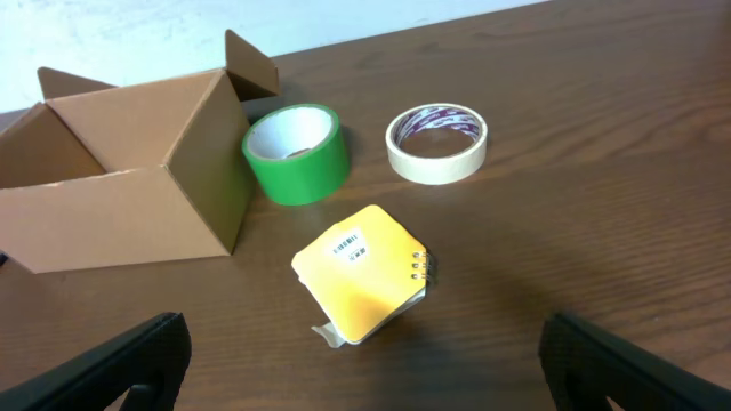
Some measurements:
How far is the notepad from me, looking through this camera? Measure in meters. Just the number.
0.251
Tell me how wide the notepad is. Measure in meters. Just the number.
0.080
